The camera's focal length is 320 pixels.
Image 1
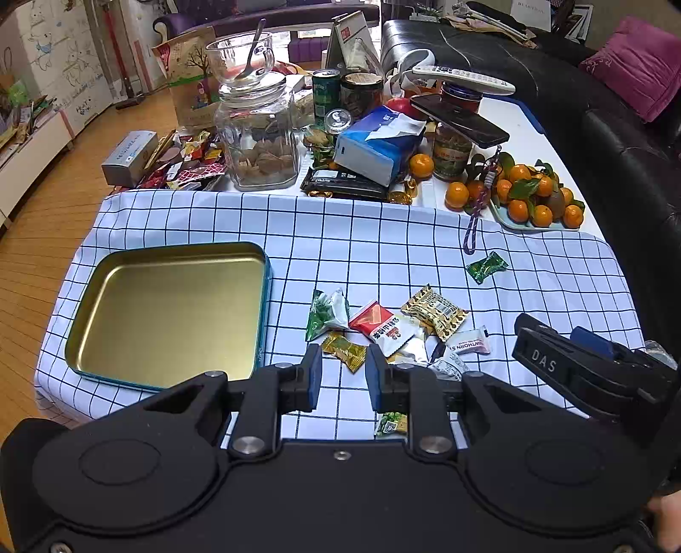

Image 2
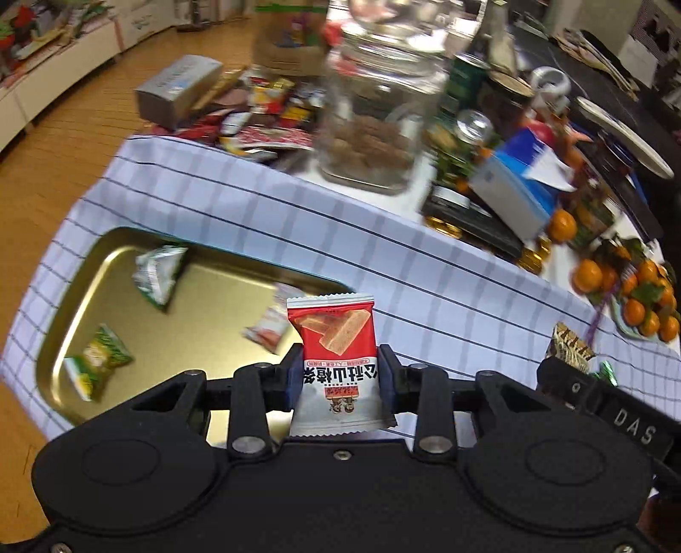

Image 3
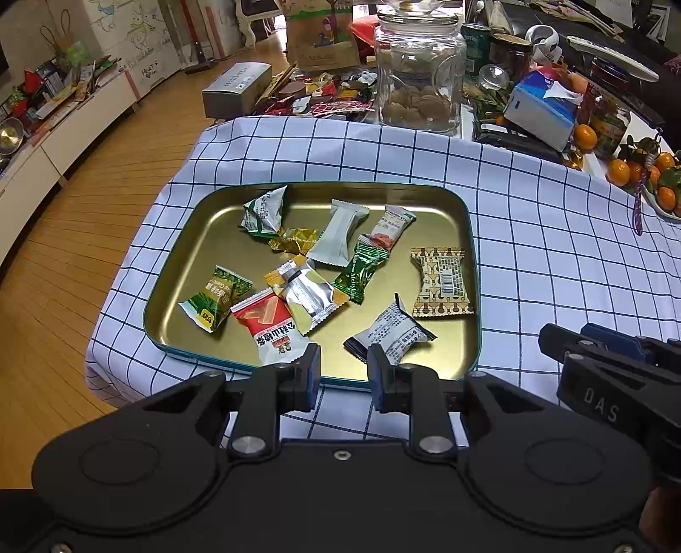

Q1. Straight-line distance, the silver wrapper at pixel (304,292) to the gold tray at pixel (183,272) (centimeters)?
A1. 15.2 centimeters

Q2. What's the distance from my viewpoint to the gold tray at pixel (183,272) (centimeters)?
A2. 32.3 centimeters

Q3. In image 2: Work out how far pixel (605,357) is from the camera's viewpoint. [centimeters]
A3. 29.7 centimeters

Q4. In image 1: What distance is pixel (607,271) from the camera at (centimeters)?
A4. 41.3 centimeters

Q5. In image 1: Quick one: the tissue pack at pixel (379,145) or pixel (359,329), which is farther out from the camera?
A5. the tissue pack at pixel (379,145)

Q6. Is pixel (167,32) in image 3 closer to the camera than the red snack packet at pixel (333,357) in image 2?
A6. no

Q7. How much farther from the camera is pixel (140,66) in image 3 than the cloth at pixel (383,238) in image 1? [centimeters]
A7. 103.6 centimeters

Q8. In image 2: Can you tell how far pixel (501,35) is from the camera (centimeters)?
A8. 36.2 centimeters

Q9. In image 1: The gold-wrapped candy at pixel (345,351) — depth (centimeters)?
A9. 34.0 centimeters

